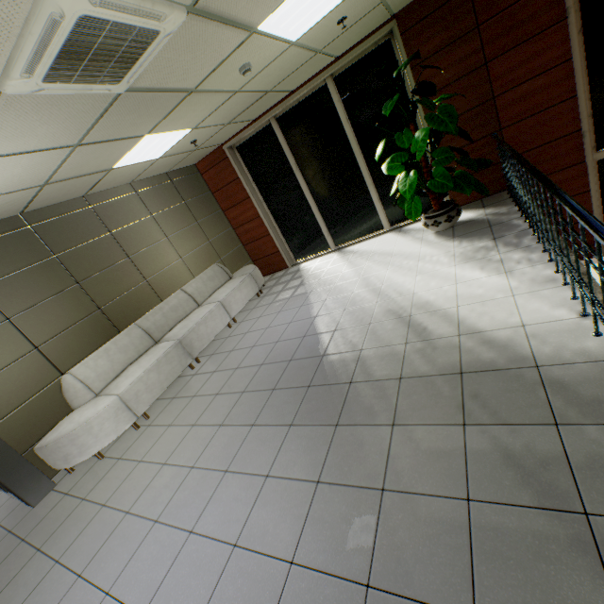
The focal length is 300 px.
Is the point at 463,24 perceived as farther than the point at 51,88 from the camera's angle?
Yes

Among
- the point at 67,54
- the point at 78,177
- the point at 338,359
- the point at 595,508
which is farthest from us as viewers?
the point at 78,177

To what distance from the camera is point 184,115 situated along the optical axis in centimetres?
411

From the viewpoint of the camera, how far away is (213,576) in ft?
6.58

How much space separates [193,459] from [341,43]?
612 centimetres

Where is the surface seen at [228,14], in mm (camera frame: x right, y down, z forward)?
(-613, -2409, 2531)

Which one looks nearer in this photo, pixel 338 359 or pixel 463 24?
pixel 338 359

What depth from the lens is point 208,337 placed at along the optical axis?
5535 millimetres

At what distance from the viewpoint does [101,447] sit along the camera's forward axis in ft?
13.0

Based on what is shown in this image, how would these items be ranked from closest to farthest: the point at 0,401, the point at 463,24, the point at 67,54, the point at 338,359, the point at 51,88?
the point at 67,54 → the point at 51,88 → the point at 338,359 → the point at 0,401 → the point at 463,24

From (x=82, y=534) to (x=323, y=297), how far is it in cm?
411

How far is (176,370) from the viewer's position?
4.88 metres

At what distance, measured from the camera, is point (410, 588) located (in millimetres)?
1495

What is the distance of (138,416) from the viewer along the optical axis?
14.1 ft

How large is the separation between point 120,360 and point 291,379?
9.99 feet

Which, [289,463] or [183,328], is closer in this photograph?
[289,463]

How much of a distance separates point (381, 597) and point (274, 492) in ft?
3.38

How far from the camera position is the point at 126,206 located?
18.9ft

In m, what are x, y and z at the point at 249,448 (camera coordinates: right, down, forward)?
(-0.50, 1.40, 2.88)

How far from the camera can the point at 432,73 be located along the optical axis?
195 inches

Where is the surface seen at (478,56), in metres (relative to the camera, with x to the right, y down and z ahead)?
(2.72, -3.78, 4.64)

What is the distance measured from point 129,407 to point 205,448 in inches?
67.4

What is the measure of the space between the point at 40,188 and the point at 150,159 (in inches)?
73.0
